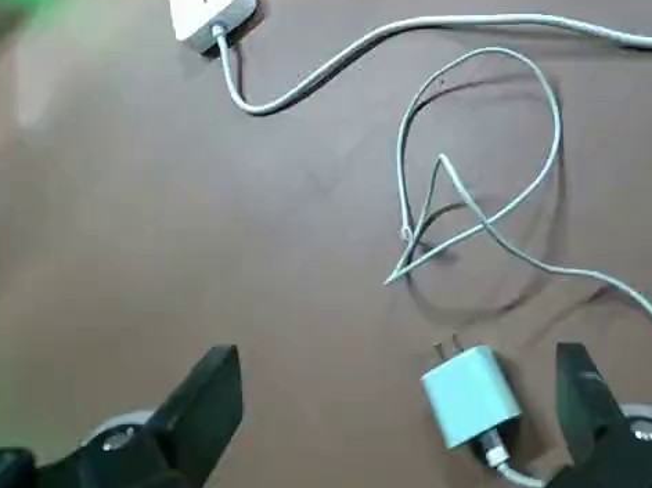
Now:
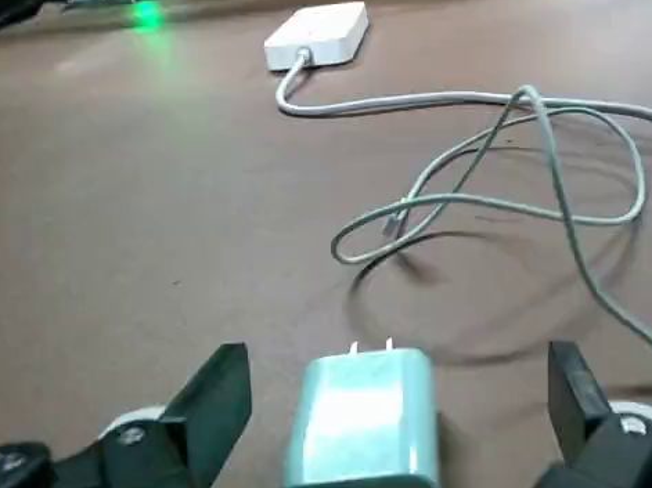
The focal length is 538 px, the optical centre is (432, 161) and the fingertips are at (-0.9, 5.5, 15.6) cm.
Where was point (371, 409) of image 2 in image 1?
[471, 394]
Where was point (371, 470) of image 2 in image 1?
[488, 425]
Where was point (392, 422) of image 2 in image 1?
[485, 396]
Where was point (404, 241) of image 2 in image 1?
[419, 229]
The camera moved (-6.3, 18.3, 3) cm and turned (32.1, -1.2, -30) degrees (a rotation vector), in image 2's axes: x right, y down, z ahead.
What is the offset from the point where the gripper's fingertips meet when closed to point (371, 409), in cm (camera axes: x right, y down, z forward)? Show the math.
Match in image 1: (471, 394)
Lens distortion: small
Without the rotation = (471, 394) rotated by (-32.1, 1.2, 30) degrees = (202, 904)
Parallax in y = 904 − 409 = 495 px
Pixels from centre = 904 − 161 = 743 px
Depth = (focal length × move down − pixels from centre × move ahead) / parallax = (538 × 18.3 − 743 × 3) / 495 = (9845.4 − 2229) / 495 = 7616.4 / 495 = 15.4 cm
Right of the camera = (x − centre x) × depth / focal length = (371 − 432) × 15.4 / 538 = -1.7 cm
Down from the camera = (y − centre y) × depth / focal length = (409 − 161) × 15.4 / 538 = 7.1 cm
Offset = (right, down, depth) − fingertips = (-1.7, 7.1, 15.4) − (-0.9, 5.5, 15.6) = (-0.8, 1.6, -0.2) cm
If I closed now, would that point be between the fingertips? maybe
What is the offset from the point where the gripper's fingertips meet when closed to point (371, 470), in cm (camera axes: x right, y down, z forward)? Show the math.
Match in image 1: (488, 425)
Lens distortion: small
Without the rotation = (488, 425) rotated by (-32.1, 1.2, 30) degrees = (189, 998)
Parallax in y = 998 − 470 = 528 px
Pixels from centre = 998 − 161 = 837 px
Depth = (focal length × move down − pixels from centre × move ahead) / parallax = (538 × 18.3 − 837 × 3) / 528 = (9845.4 − 2511) / 528 = 7334.4 / 528 = 13.9 cm
Right of the camera = (x − centre x) × depth / focal length = (371 − 432) × 13.9 / 538 = -1.6 cm
Down from the camera = (y − centre y) × depth / focal length = (470 − 161) × 13.9 / 538 = 8.0 cm
Offset = (right, down, depth) − fingertips = (-1.6, 8.0, 13.9) − (-0.9, 5.5, 15.6) = (-0.7, 2.5, -1.7) cm
If I closed now, would that point be between the fingertips? no
